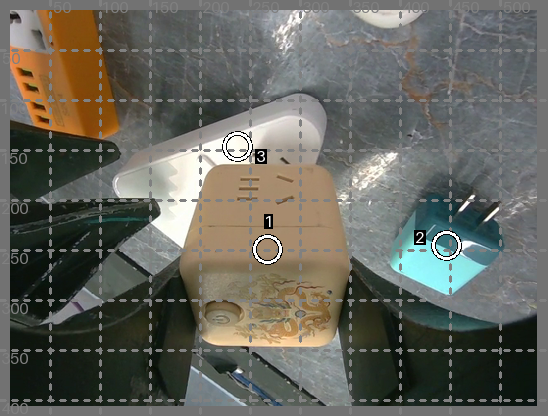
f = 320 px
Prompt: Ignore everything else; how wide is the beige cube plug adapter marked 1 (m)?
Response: 0.055 meters

